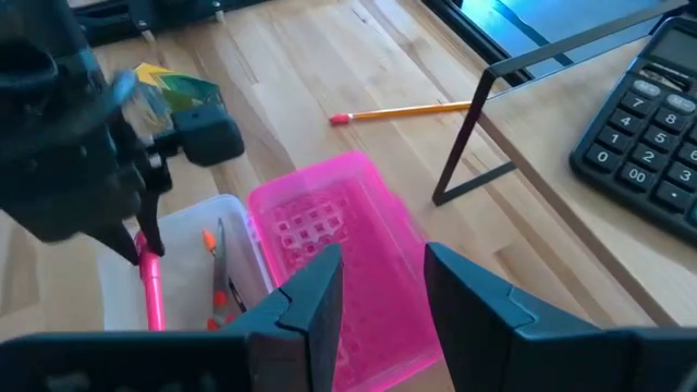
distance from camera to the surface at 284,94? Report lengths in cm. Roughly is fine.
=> 46 cm
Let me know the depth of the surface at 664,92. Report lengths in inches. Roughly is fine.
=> 9 in
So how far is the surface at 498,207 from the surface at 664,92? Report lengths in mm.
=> 180 mm
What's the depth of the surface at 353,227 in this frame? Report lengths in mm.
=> 366 mm
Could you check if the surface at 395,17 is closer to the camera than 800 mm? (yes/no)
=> Yes
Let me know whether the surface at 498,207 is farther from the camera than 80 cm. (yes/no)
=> No
